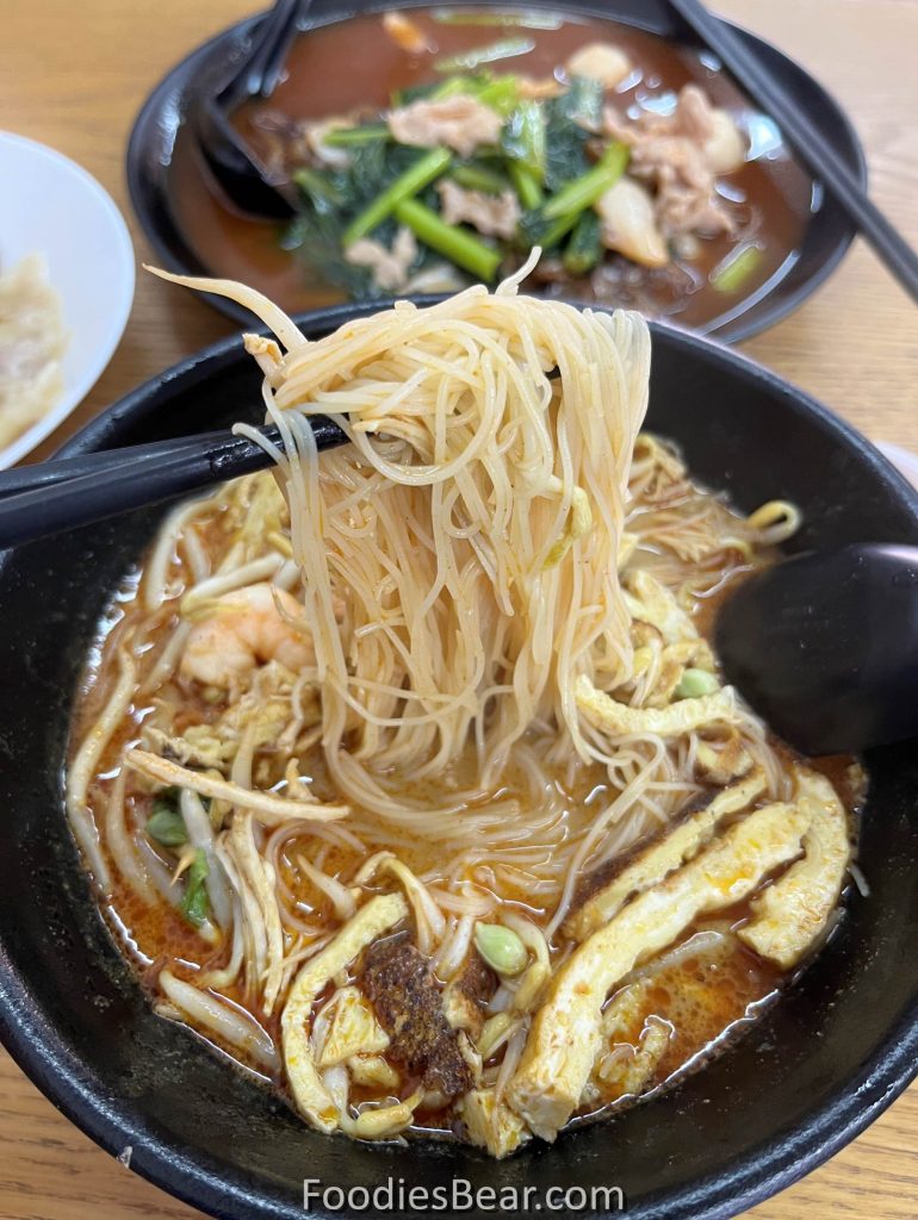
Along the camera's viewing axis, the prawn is twenty-six centimetres out.
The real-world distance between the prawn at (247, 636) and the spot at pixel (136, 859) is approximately five centimetres.
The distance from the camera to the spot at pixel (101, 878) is twenty-four centimetres.
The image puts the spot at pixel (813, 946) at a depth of twenty-three centimetres.
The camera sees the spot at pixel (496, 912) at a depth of twenty-four centimetres.
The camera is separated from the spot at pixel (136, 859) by twenty-four centimetres.
